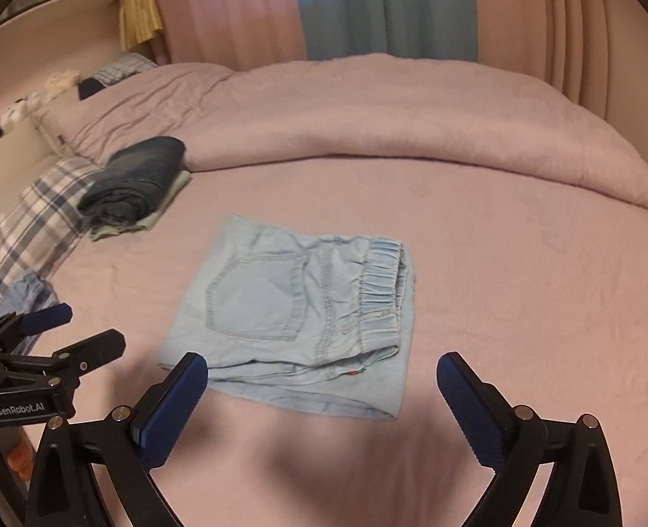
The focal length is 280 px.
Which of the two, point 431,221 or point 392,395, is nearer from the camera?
point 392,395

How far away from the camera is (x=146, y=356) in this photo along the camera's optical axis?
25.5cm

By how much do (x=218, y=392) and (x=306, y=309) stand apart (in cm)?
11.4

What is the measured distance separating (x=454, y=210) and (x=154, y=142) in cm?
60.7

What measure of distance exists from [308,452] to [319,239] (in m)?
0.215

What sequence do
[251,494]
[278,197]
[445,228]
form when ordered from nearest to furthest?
[251,494] → [445,228] → [278,197]

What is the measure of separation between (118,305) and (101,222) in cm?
27.2

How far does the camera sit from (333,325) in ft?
0.771

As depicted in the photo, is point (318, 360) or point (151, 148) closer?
point (318, 360)

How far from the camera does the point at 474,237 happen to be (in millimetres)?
301

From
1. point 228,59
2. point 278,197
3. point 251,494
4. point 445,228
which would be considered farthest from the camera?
point 228,59

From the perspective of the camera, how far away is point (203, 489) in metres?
0.150

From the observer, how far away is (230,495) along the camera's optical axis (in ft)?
0.487

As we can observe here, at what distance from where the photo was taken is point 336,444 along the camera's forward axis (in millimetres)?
176

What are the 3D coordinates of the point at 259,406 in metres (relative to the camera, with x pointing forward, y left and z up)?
(0.203, 0.054, -0.119)

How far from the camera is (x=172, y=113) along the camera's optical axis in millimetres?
734

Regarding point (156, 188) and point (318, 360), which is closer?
point (318, 360)

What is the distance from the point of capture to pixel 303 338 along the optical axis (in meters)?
0.239

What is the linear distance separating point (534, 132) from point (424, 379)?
18.59 inches

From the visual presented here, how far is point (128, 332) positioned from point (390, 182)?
434 mm

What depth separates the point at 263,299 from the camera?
258 millimetres

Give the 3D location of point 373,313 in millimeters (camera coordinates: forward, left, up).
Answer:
(233, -43, -43)

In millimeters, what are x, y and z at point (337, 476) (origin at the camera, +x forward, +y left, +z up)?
(158, -10, -156)
